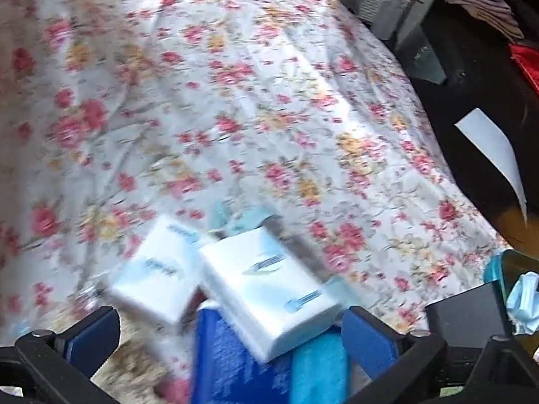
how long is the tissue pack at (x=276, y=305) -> Roughly 7.2 cm.
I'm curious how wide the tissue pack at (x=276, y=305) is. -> Roughly 5.0 cm.
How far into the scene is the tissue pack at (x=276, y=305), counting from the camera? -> Roughly 18.3 cm.
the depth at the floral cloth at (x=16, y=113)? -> Roughly 24.9 cm.
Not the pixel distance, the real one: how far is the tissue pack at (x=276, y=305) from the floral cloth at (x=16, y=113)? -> Roughly 23.5 cm.
